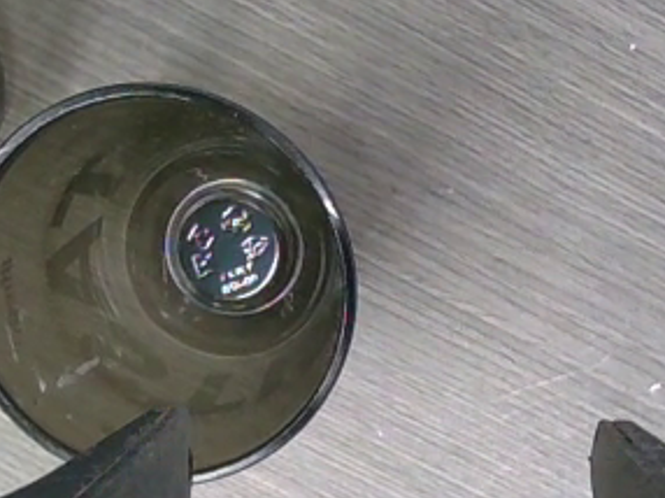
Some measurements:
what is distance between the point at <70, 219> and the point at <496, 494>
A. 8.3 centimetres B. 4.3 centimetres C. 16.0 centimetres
C

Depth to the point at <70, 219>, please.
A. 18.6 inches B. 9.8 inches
B

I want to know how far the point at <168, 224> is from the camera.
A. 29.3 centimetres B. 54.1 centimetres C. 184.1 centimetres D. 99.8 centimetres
A

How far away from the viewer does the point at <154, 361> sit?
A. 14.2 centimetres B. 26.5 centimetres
B

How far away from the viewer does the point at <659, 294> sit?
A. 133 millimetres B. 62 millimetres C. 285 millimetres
C

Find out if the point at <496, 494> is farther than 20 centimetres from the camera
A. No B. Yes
B

